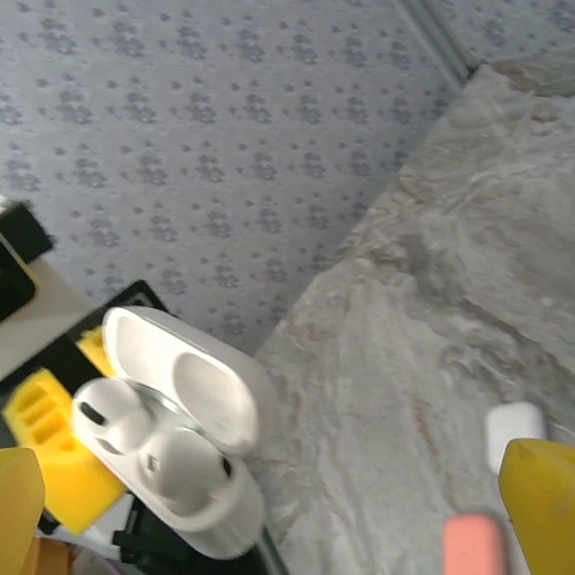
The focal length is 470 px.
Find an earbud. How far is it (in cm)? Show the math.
Location: (183, 467)
Endpoints: (152, 437), (211, 497)
Span in pixels = √((211 - 152)² + (497 - 437)²) = 84 px
Real span ≈ 1.9 cm
Depth = focal length × real span / span in pixels = 470 × 1.9 / 84 = 10.6 cm
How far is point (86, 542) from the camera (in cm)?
44.0
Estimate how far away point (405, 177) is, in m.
0.721
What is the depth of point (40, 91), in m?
0.603
